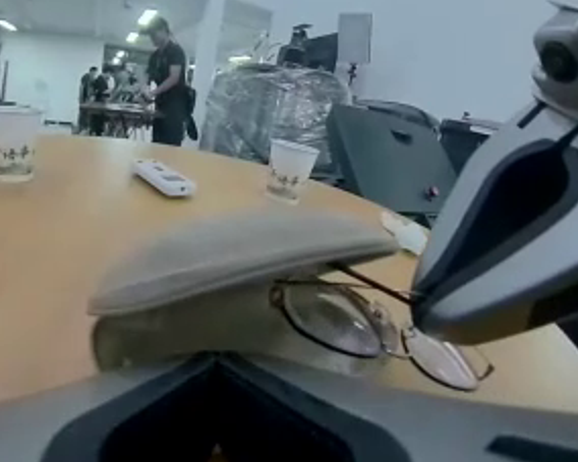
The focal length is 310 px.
### Check whether the distance from the camera to the surface at x=469, y=102 is below 290 centimeters.
yep

### What is the Euclidean distance between the lid seen at x=247, y=253 and the surface at x=41, y=344, in centimeters? Digits only.
12

### Can you tell how far the lid seen at x=247, y=253 is from the camera, in centimeters? Digits only.
11

### How far does the camera sit from the surface at x=190, y=39, in centimeters? Digits only.
368

### camera to the surface at x=306, y=82 longer than camera to the surface at x=41, y=344?
yep

### Depth-wise, which is further back, the surface at x=460, y=53 or the surface at x=320, y=64?
surface at x=320, y=64

### Calculate the distance from the surface at x=460, y=53 to the surface at x=190, y=39. [centimeters] Digits only.
347

